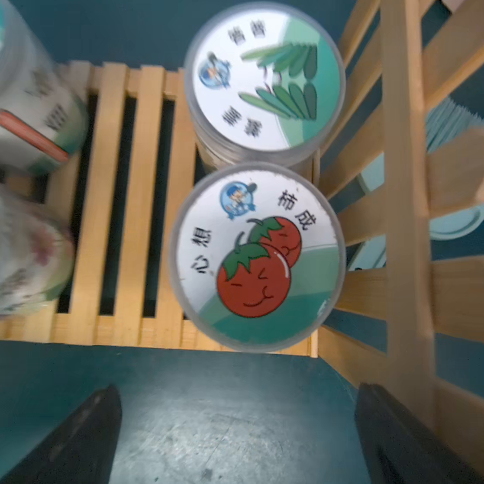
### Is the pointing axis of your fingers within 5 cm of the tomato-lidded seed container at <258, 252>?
yes

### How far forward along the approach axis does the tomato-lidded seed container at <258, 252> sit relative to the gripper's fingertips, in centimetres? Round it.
6

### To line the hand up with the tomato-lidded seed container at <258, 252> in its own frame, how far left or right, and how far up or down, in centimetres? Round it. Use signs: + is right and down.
(1, -2)

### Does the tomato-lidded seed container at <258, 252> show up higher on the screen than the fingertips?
yes

